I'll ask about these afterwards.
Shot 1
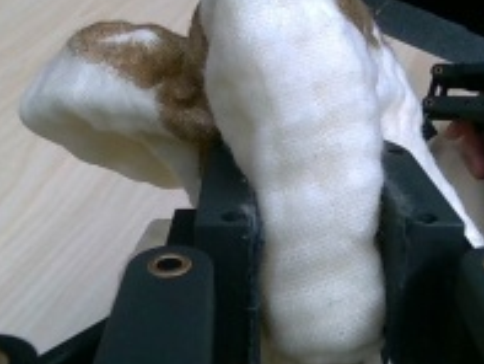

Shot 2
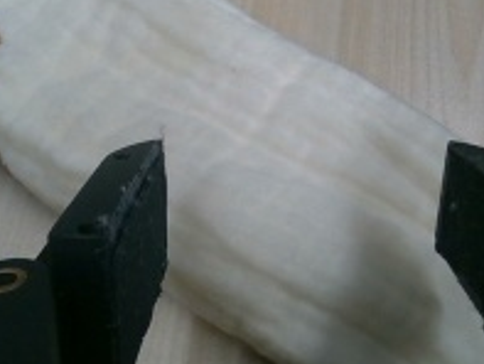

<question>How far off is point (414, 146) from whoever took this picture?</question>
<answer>5.6 inches</answer>
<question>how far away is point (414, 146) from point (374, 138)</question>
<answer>0.4 inches</answer>
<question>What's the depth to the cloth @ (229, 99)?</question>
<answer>5.7 inches</answer>
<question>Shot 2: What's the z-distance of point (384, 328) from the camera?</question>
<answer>4.8 inches</answer>
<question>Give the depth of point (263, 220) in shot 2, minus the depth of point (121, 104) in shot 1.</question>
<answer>1.2 inches</answer>
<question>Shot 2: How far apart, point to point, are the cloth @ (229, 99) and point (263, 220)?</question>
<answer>1.4 inches</answer>
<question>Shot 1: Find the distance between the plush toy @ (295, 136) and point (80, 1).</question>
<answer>15.6 inches</answer>
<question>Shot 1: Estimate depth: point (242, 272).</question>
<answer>3.1 inches</answer>
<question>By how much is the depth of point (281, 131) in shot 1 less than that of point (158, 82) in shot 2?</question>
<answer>2.6 inches</answer>
